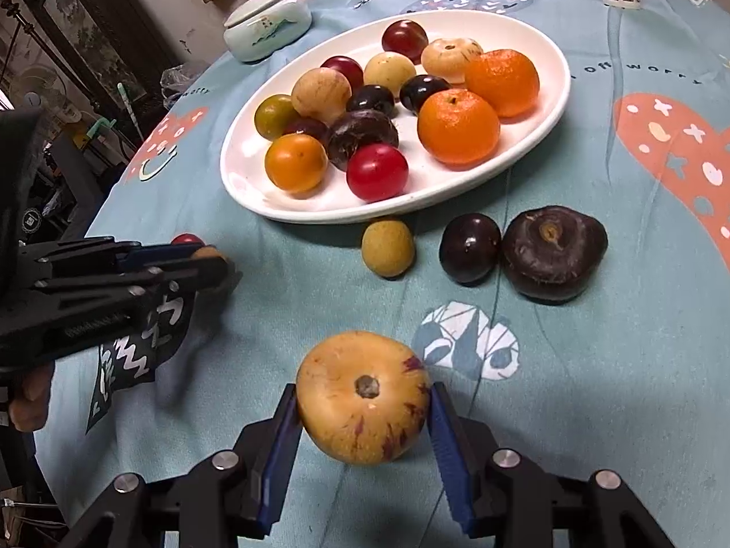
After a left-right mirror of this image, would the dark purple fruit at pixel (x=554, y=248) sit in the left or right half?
left

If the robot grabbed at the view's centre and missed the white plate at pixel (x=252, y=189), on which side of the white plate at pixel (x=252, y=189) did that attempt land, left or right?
right

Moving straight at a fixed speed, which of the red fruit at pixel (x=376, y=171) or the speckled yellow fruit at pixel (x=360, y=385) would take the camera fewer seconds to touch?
the speckled yellow fruit

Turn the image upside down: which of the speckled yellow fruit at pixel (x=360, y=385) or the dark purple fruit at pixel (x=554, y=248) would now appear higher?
the speckled yellow fruit

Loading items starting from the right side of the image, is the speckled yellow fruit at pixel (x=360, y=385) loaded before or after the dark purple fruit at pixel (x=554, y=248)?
after

